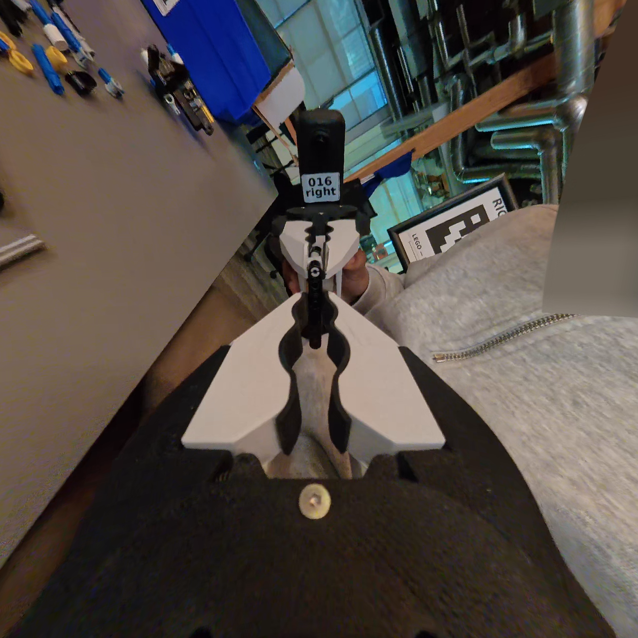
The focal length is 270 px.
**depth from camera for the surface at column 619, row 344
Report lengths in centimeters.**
about 17.3 cm

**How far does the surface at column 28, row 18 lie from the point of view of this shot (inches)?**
about 5.6 in

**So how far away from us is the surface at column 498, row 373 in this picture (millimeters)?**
about 203 mm

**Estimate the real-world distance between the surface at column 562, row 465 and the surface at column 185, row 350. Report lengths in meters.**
about 0.221 m

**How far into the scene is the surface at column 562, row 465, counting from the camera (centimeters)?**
about 14.8 cm

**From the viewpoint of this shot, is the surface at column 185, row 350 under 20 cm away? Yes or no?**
yes

